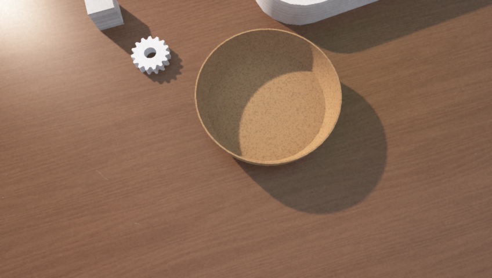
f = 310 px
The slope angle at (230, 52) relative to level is 69°.
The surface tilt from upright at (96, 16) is 0°.
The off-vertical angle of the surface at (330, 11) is 0°.
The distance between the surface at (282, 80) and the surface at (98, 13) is 17 cm.
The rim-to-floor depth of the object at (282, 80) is 2 cm.
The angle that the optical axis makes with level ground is 74°.
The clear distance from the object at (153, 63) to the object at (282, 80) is 4 cm.
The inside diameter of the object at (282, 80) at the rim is 11 cm.
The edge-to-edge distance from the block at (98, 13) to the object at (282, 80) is 10 cm.
